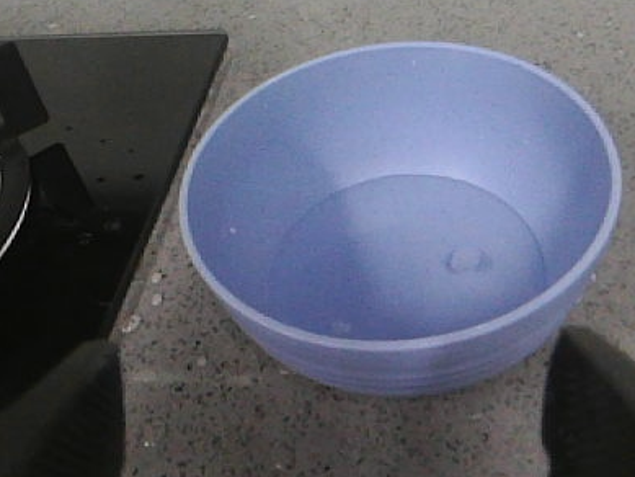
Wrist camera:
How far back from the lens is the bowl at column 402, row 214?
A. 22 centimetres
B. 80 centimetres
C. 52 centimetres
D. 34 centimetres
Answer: D. 34 centimetres
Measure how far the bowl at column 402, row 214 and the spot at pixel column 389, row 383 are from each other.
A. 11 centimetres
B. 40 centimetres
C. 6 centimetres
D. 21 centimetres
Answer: A. 11 centimetres
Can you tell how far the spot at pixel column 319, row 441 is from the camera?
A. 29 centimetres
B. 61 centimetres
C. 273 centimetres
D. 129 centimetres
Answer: A. 29 centimetres
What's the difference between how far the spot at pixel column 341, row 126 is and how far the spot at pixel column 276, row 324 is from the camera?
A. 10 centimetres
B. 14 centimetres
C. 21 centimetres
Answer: A. 10 centimetres
